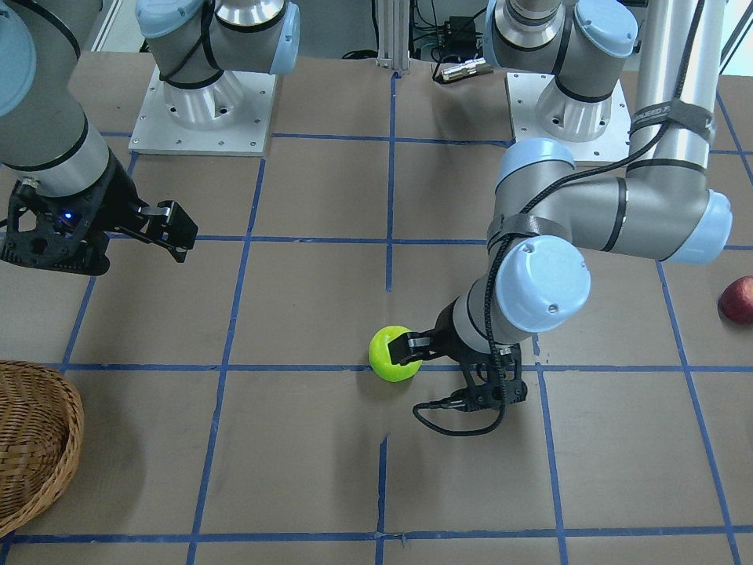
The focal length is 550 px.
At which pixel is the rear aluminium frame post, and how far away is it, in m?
(393, 53), 1.161 m
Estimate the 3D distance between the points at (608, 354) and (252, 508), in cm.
58.0
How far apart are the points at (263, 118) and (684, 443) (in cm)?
95.4
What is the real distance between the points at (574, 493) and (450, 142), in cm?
68.5
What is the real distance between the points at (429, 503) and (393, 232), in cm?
46.2
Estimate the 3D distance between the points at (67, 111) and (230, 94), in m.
0.68
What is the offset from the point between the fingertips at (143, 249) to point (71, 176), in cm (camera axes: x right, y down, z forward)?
4.0, -4.8, -18.8
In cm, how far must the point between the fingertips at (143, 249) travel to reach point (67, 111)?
24.6
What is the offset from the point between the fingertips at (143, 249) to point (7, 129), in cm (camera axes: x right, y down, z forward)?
3.5, -7.0, -25.1
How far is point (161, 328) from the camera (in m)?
0.87
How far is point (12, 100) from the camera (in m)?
0.38
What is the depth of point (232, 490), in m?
0.75
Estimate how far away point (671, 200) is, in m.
0.51
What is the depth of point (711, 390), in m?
0.86
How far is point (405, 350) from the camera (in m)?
0.63
